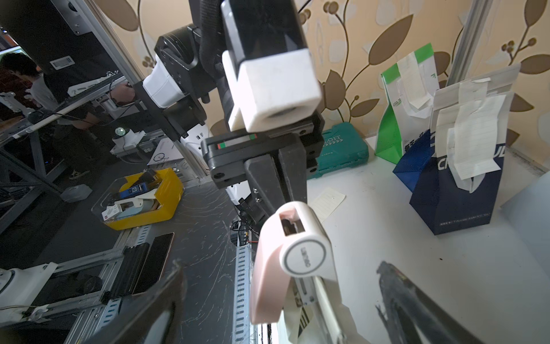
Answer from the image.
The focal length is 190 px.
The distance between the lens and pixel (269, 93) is 74 mm.
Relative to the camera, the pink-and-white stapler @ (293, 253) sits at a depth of 90 mm.
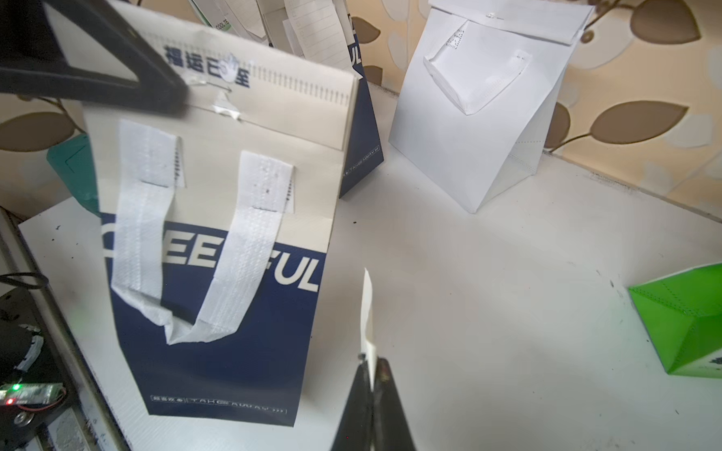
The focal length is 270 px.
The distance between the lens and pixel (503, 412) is 288 mm.
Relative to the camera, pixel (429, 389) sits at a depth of 303 mm.
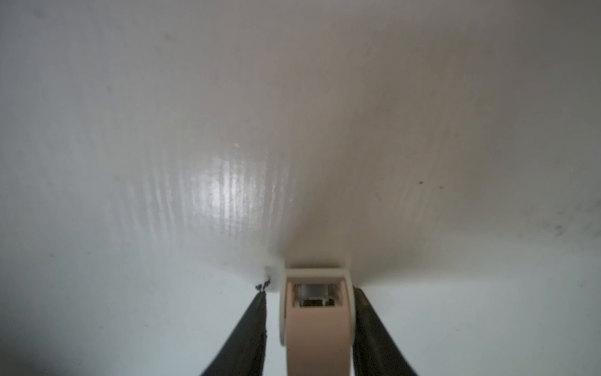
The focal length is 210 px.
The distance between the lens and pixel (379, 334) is 71 mm.
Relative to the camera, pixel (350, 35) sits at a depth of 62 mm.
